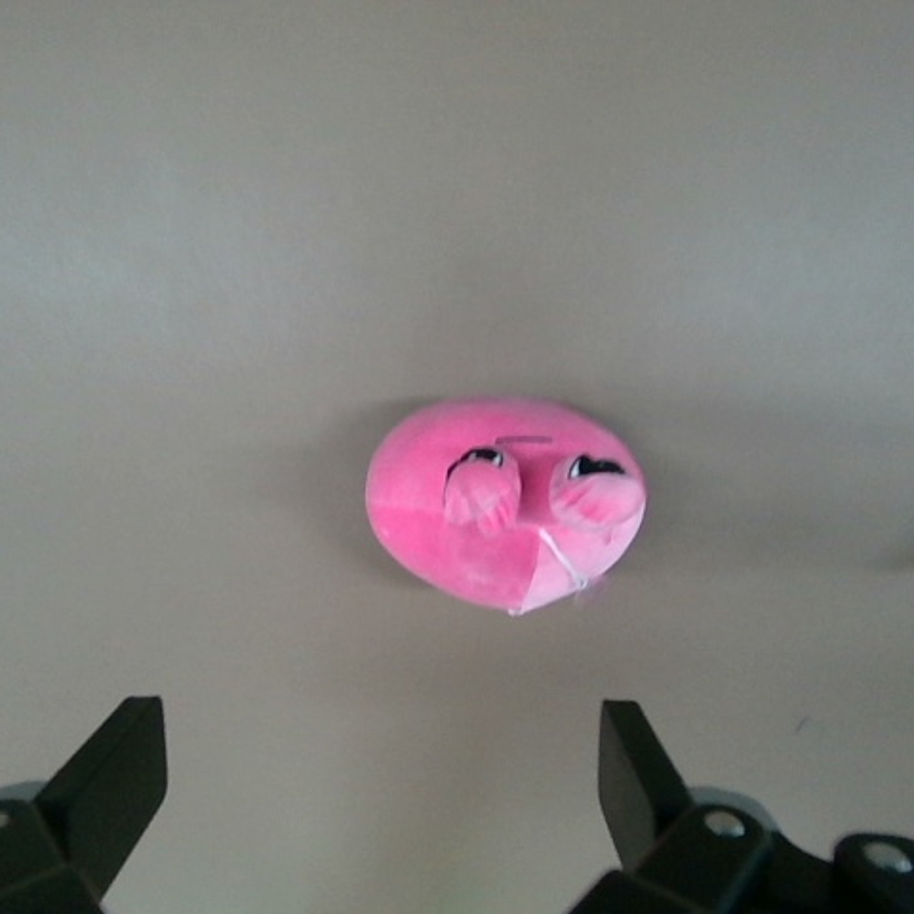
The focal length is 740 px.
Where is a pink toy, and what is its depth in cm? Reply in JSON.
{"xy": [503, 503], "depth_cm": 42.1}
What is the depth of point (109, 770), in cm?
12.6
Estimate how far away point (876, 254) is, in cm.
57.2
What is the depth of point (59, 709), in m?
0.606
